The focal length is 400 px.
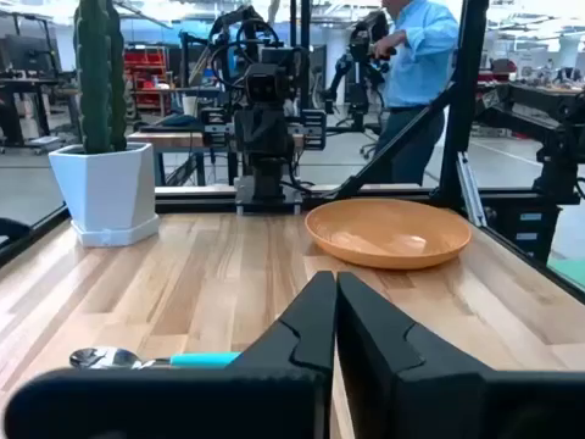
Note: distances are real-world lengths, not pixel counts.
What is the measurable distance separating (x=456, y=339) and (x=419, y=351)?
379mm

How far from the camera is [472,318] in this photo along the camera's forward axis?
431mm

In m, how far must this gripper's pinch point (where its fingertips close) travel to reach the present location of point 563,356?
0.377

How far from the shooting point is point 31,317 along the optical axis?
1.427 ft

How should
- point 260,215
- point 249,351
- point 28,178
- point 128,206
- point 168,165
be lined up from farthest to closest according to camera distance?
1. point 28,178
2. point 168,165
3. point 260,215
4. point 128,206
5. point 249,351

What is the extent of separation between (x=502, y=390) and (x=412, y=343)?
32 mm

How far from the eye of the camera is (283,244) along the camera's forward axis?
2.070ft

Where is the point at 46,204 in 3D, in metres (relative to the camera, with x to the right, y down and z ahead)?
(-2.082, -0.128, 3.396)

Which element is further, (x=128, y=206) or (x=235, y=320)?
(x=128, y=206)

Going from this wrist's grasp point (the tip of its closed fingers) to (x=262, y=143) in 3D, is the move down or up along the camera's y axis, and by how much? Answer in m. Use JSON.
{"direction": "up", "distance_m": 0.158}

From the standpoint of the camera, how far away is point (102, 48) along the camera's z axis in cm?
57.3

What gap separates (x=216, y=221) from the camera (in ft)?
2.398

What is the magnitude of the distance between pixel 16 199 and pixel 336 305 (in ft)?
13.867

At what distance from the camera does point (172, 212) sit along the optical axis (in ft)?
2.545

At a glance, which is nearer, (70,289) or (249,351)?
(249,351)

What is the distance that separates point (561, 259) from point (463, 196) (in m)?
2.355

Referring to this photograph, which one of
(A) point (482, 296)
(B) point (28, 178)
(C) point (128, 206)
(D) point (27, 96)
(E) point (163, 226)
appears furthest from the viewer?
(D) point (27, 96)

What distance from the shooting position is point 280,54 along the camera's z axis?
0.675 meters

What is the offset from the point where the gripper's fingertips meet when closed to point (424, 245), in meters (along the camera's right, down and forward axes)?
(0.198, 0.022, 0.516)

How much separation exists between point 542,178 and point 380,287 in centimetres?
55.8

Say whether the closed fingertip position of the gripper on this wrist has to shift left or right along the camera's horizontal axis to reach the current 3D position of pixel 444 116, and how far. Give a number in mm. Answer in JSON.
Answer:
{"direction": "right", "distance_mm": 306}

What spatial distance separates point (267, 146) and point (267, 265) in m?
0.259

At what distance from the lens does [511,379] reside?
0.112ft

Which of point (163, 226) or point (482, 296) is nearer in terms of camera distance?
point (482, 296)

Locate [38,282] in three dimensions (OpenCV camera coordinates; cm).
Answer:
(-32.3, 8.0, 50.8)

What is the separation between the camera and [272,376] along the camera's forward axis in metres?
0.036

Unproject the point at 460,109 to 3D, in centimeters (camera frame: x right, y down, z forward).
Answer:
(31.2, -20.5, 72.4)
